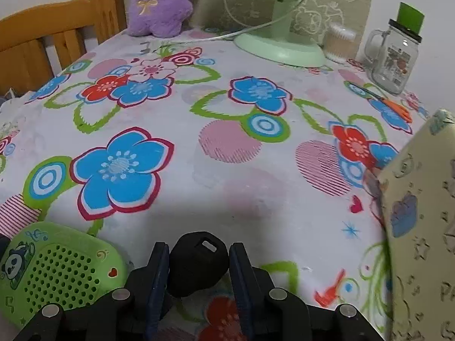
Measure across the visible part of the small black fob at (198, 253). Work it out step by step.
True size ≈ 3.2 cm
Edge pixels: (198, 231), (198, 290)
Size in the image = 290 - 231 = 59 px
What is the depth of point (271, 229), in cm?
14.8
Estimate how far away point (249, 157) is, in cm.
18.5
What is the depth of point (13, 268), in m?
0.11
